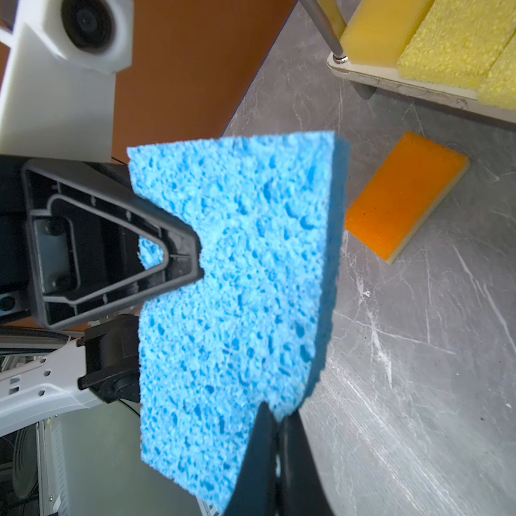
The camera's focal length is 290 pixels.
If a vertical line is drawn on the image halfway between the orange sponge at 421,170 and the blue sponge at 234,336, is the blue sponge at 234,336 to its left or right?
left
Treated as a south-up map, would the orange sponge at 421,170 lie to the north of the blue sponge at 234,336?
no
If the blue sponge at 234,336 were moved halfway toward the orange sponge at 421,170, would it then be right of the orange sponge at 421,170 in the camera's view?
no
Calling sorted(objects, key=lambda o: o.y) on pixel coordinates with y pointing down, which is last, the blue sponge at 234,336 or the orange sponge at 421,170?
the blue sponge
